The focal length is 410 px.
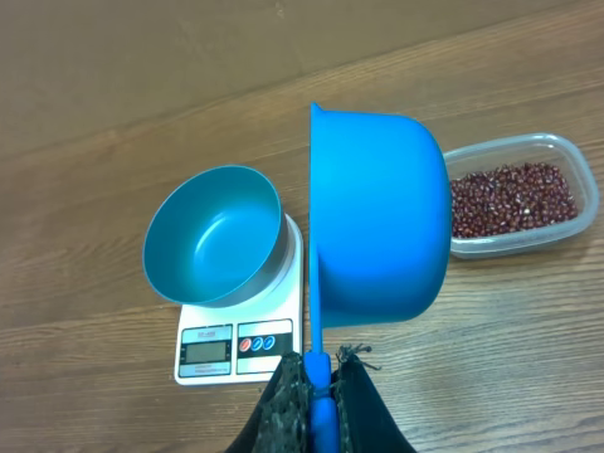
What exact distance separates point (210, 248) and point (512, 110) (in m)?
0.424

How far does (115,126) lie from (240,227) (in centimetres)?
43.3

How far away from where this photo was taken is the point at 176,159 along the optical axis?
0.686m

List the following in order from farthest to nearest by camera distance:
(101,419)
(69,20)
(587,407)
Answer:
1. (69,20)
2. (101,419)
3. (587,407)

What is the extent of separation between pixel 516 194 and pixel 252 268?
300 mm

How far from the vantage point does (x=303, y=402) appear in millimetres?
69

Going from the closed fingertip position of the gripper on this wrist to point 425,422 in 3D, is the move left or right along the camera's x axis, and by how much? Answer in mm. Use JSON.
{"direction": "right", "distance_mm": 110}

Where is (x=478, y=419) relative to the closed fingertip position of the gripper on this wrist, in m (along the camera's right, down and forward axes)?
(0.155, 0.143, 0.267)

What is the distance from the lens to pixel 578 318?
0.369 m

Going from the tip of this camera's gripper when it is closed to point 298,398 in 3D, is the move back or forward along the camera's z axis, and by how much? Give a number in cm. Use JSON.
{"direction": "back", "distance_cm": 2.5}

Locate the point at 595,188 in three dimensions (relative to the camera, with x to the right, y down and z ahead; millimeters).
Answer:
(268, -35, 350)

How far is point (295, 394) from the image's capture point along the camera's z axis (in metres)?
0.071

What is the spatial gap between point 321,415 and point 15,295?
74.2 centimetres

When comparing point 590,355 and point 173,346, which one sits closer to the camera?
point 590,355

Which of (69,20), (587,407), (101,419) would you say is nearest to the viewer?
(587,407)

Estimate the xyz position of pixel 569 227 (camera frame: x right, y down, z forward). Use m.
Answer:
(0.237, 0.001, 0.344)

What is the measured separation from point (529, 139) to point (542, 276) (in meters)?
0.141

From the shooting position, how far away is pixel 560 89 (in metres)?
0.496

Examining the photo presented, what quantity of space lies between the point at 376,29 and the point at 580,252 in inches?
16.83

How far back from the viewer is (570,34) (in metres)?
0.533

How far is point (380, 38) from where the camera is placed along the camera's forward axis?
62.4 cm

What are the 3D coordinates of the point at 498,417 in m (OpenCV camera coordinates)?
(0.179, 0.173, 0.357)

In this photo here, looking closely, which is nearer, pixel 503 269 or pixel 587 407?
pixel 587 407

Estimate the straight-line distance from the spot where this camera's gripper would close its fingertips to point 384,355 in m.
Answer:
0.349

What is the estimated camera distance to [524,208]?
0.390m

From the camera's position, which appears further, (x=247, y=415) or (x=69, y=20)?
(x=69, y=20)

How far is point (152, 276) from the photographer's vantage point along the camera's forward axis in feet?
1.479
